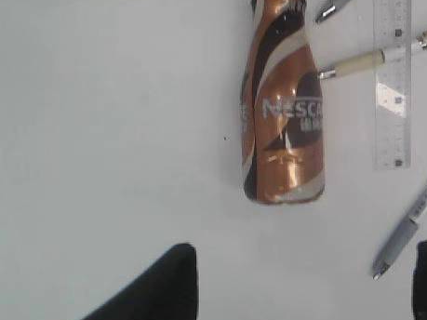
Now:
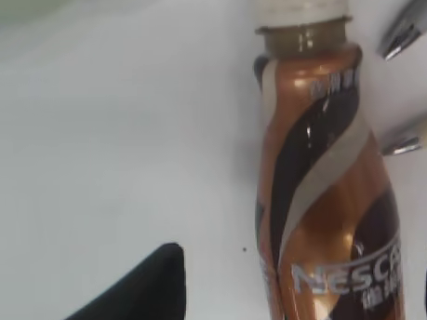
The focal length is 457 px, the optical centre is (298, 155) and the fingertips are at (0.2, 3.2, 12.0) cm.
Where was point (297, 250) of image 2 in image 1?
[266, 90]
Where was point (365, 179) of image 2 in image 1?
[304, 59]
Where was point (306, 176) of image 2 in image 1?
[275, 49]
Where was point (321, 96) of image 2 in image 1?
[285, 9]
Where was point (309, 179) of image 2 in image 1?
[276, 51]
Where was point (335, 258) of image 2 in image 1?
[287, 94]
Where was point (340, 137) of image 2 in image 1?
[293, 33]
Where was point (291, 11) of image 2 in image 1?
out of view
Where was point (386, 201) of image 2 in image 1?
[314, 76]
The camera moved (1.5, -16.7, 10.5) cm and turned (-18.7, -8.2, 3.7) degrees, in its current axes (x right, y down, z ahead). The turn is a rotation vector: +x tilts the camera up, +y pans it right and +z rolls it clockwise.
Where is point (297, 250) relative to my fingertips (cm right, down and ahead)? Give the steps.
In image 1: (266, 90)
Lens distortion: small
With the camera's turn undone = (266, 90) rotated by (18.7, 8.2, -3.7) degrees = (322, -76)
Disparity in y = -76 − 250 = -326 px
Pixels from centre = -76 − 155 = -231 px
Depth = (focal length × move down − pixels from centre × move ahead) / disparity = (457 × (-16.7) − (-231) × 10.5) / (-326) = (-7631.9 − (-2425.5)) / (-326) = -5206.4 / (-326) = 16.0 cm
Right of the camera = (x − centre x) × depth / focal length = (297 − 298) × 16.0 / 457 = 0.0 cm
Down from the camera = (y − centre y) × depth / focal length = (250 − 155) × 16.0 / 457 = 3.3 cm
Offset = (right, down, depth) − fingertips = (0.0, 3.3, 16.0) − (0.2, 3.2, 12.0) = (-0.2, 0.1, 4.0) cm
Between the fingers? no
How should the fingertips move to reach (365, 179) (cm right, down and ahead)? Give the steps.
In image 1: (304, 59)
Lens distortion: small
With the camera's turn undone = (304, 59) rotated by (18.7, 8.2, -3.7) degrees = (363, -120)
Disparity in y = -120 − 179 = -299 px
Pixels from centre = -120 − 155 = -275 px
Depth = (focal length × move down − pixels from centre × move ahead) / disparity = (457 × (-16.7) − (-275) × 10.5) / (-299) = (-7631.9 − (-2887.5)) / (-299) = -4744.4 / (-299) = 15.9 cm
Right of the camera = (x − centre x) × depth / focal length = (365 − 298) × 15.9 / 457 = 2.3 cm
Down from the camera = (y − centre y) × depth / focal length = (179 − 155) × 15.9 / 457 = 0.8 cm
Offset = (right, down, depth) − fingertips = (2.3, 0.8, 15.9) − (0.2, 3.2, 12.0) = (2.1, -2.4, 3.9) cm
Between the fingers? no
